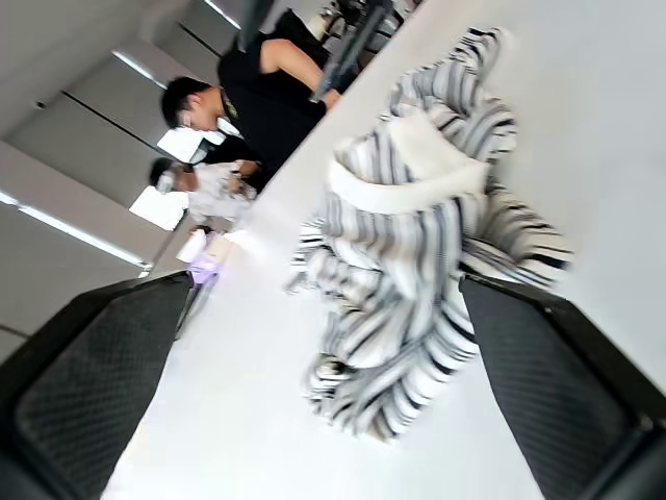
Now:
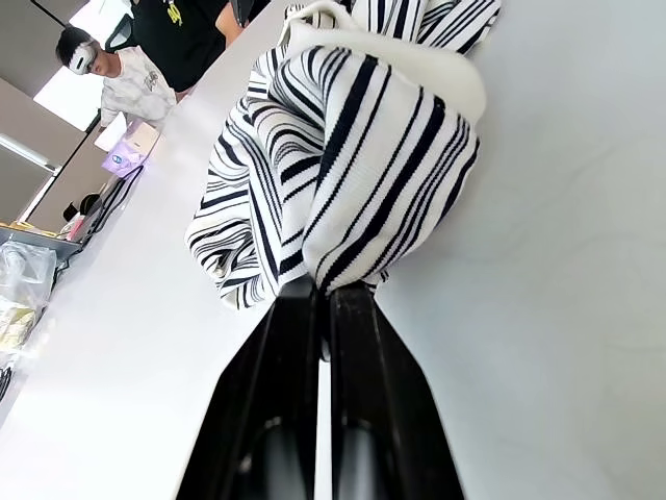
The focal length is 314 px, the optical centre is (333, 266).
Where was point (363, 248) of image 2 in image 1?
moved
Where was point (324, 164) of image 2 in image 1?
moved
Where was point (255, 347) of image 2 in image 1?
on the gripper
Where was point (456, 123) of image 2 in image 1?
moved
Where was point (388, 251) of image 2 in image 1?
moved
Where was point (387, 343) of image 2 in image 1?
on the gripper
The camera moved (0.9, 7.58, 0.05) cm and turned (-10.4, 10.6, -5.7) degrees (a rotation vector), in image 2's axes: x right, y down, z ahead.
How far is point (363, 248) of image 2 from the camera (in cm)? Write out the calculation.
Same point in image 1: it moved, so can't triangulate
Depth ~ 8.5 cm
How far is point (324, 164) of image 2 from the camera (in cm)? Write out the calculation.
Same point in image 1: it moved, so can't triangulate
Depth ~ 8.7 cm
